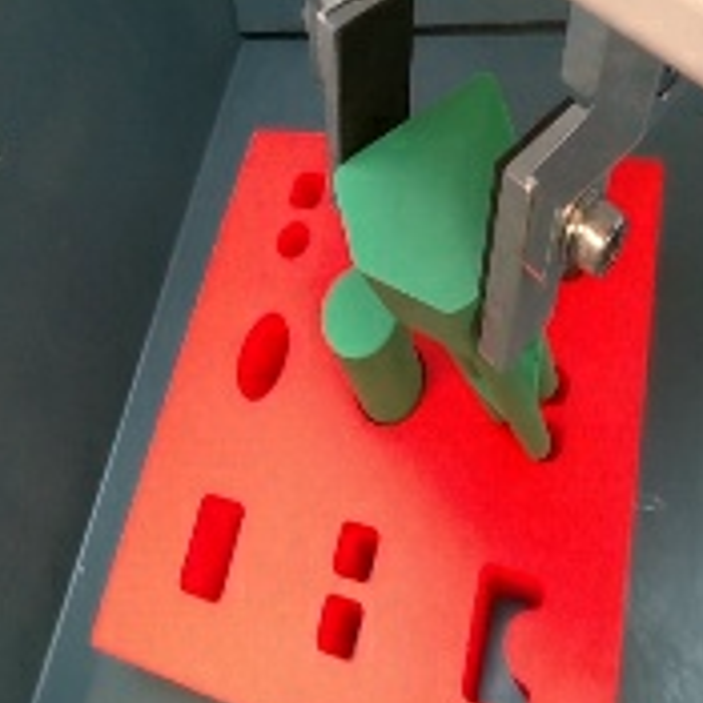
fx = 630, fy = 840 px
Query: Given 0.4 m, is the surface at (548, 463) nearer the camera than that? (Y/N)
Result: Y
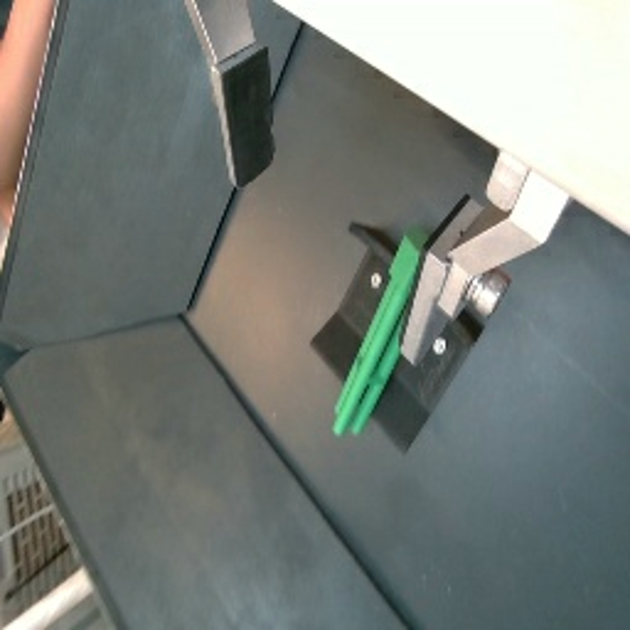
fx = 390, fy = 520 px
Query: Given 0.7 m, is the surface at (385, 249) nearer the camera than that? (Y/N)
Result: Y
